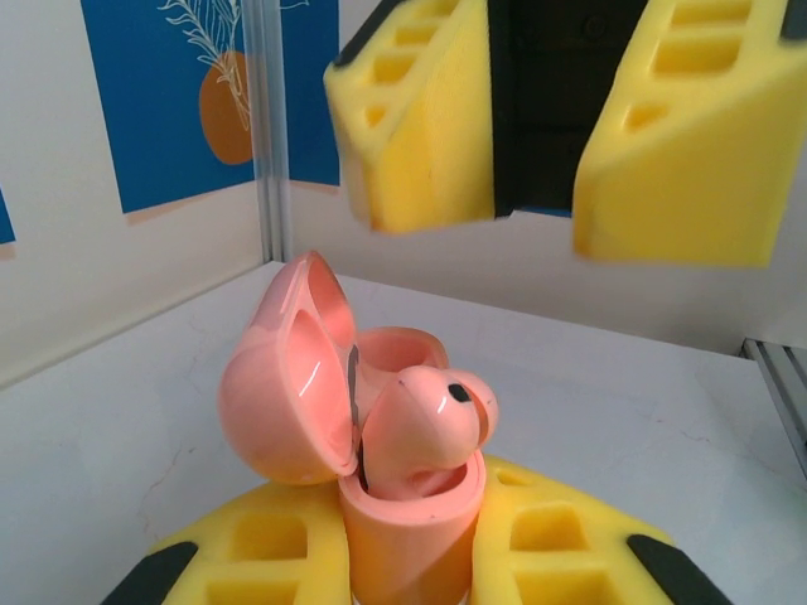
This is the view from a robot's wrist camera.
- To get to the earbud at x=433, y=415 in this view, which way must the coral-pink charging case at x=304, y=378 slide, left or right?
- right
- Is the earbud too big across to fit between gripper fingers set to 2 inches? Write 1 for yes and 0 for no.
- 0
